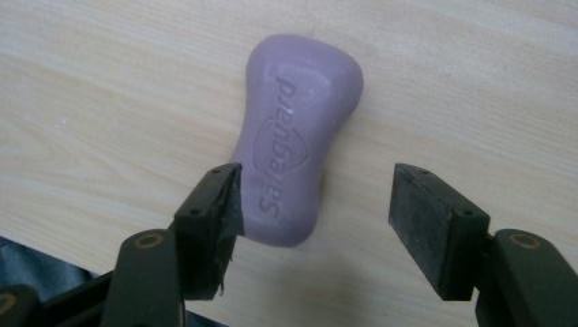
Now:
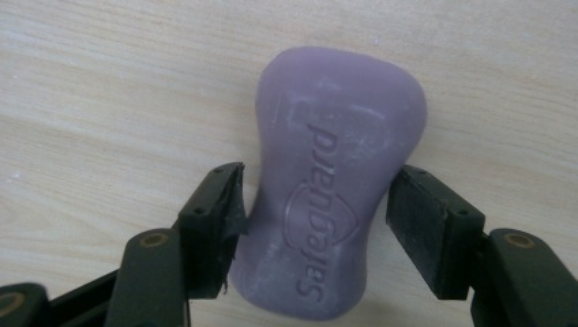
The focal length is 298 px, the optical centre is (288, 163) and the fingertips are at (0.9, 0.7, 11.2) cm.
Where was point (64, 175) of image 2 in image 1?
[99, 124]
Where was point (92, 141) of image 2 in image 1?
[125, 98]
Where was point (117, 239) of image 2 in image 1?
[129, 180]
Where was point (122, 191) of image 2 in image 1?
[139, 140]
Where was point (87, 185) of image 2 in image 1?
[114, 134]
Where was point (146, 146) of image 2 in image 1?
[164, 105]
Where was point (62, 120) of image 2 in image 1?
[107, 82]
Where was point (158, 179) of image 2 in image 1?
[168, 132]
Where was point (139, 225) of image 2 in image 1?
[148, 170]
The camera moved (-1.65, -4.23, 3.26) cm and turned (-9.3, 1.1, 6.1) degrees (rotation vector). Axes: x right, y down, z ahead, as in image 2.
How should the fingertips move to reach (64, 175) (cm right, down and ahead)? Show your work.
Match in image 1: (99, 124)
Lens distortion: small
Corrected for the turn = (99, 124) rotated by (9.3, -1.1, -6.1) degrees = (79, 94)
Parallax in y = 94 - 175 = -81 px
Pixels from centre = 94 - 163 = -69 px
Depth = (focal length * move down - pixels from centre * move ahead) / parallax = (298 * (-4.23) - (-69) * 3.26) / (-81) = (-1260.54 - (-224.94)) / (-81) = -1035.6 / (-81) = 12.8 cm
Right of the camera = (x - centre x) * depth / focal length = (64 - 288) * 12.8 / 298 = -9.6 cm
Down from the camera = (y - centre y) * depth / focal length = (175 - 163) * 12.8 / 298 = 0.5 cm
Offset = (right, down, depth) - fingertips = (-9.6, 0.5, 12.8) - (0.9, 0.7, 11.2) = (-10.5, -0.2, 1.6) cm
Between the fingers? no
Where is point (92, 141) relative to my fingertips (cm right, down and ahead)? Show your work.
Match in image 1: (125, 98)
Lens distortion: small
Corrected for the turn = (125, 98) rotated by (9.3, -1.1, -6.1) degrees = (101, 64)
Parallax in y = 64 - 141 = -77 px
Pixels from centre = 64 - 163 = -99 px
Depth = (focal length * move down - pixels from centre * move ahead) / parallax = (298 * (-4.23) - (-99) * 3.26) / (-77) = (-1260.54 - (-322.74)) / (-77) = -937.8 / (-77) = 12.2 cm
Right of the camera = (x - centre x) * depth / focal length = (92 - 288) * 12.2 / 298 = -8.0 cm
Down from the camera = (y - centre y) * depth / focal length = (141 - 163) * 12.2 / 298 = -0.9 cm
Offset = (right, down, depth) - fingertips = (-8.0, -0.9, 12.2) - (0.9, 0.7, 11.2) = (-8.9, -1.6, 1.0) cm
Between the fingers? no
